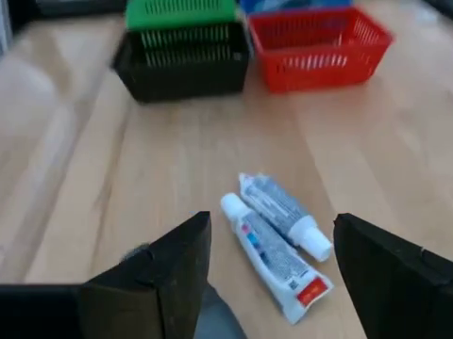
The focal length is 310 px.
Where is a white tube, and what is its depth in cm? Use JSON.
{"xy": [299, 285], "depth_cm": 19.2}
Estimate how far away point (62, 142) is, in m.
0.320
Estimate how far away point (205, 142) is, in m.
0.311
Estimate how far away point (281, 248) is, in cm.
20.9
